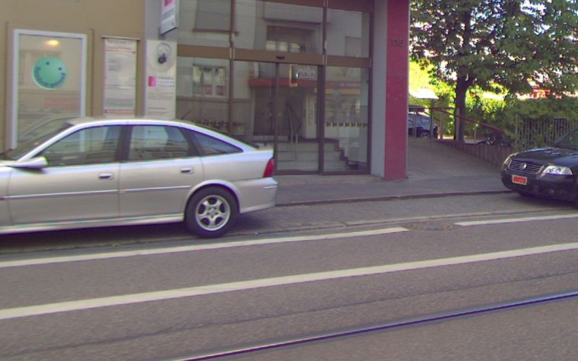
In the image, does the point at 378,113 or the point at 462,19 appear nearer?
the point at 378,113

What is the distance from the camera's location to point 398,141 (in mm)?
13504

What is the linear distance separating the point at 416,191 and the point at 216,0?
610 cm

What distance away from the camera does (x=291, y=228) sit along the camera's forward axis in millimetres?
8862

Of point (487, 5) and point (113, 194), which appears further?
point (487, 5)

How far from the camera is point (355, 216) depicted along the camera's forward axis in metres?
9.59

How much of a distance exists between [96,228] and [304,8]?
26.6 ft

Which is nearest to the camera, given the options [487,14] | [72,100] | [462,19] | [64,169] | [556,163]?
[64,169]

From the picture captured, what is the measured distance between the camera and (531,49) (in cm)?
1628

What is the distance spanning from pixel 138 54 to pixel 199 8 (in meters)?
4.30

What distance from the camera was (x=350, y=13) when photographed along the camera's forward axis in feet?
48.3

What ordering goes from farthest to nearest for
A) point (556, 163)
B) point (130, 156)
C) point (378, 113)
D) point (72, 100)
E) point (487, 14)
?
point (487, 14)
point (378, 113)
point (72, 100)
point (556, 163)
point (130, 156)

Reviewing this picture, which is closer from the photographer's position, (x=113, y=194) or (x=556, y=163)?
(x=113, y=194)

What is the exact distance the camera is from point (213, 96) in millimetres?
23237

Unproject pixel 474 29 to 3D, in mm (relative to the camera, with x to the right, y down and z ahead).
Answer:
(5539, -4309, 18537)

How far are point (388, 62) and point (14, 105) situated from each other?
6.87 meters

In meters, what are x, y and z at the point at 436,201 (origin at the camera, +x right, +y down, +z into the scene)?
(2.48, 0.36, 10.67)

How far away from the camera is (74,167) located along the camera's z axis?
7.63m

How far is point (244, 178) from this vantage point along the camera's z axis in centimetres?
848

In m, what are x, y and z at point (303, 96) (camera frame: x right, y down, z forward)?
(0.42, -2.17, 17.36)

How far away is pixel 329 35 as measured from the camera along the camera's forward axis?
15875mm

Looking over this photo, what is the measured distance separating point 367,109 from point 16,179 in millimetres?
7876

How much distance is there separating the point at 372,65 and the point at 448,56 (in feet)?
14.2
